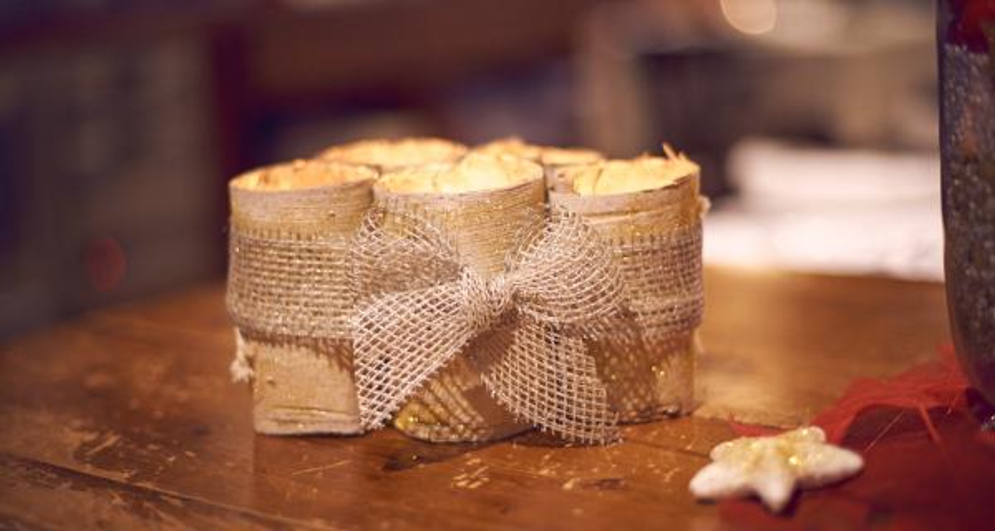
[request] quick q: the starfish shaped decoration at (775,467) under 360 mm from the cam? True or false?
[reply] false
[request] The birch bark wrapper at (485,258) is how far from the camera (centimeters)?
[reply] Depth: 54 cm.
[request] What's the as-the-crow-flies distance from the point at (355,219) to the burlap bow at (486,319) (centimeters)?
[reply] About 5 cm, straight-line.
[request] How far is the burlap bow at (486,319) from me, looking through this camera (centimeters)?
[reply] I'd estimate 54 cm.
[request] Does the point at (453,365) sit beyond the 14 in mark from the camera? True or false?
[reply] true
